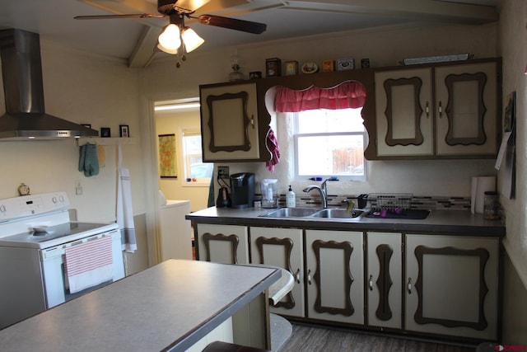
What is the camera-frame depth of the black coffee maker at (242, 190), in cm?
380.1
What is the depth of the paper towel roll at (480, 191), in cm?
305.9
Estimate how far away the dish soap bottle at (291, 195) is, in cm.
370.7
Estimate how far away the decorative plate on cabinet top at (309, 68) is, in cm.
344.3
